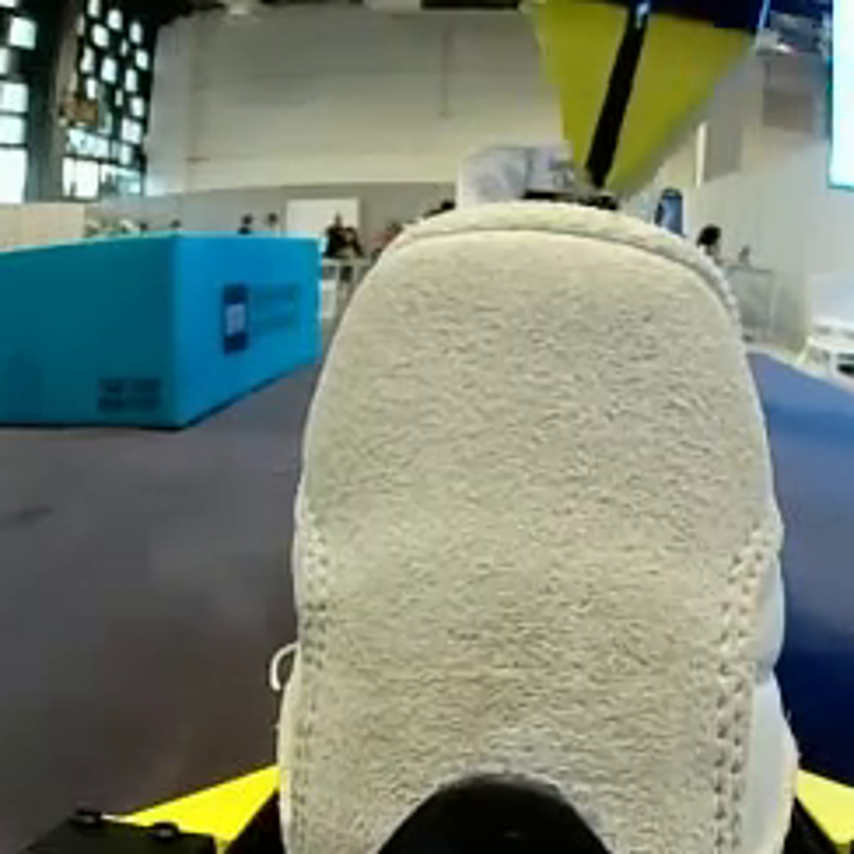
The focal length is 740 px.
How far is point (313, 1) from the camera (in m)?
6.068
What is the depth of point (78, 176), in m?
5.620
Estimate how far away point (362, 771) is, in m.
0.079
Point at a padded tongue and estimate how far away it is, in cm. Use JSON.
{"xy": [533, 495], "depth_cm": 8.4}
